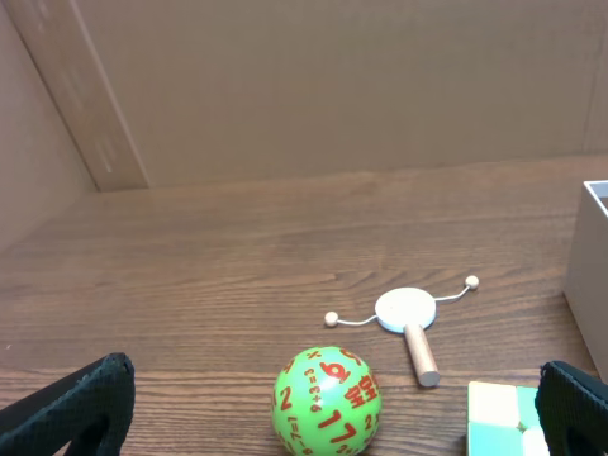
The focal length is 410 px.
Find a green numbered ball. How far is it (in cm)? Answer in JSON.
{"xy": [326, 403], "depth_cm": 21.7}
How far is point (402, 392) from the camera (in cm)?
28.4
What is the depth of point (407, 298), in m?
0.353
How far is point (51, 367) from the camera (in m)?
0.351
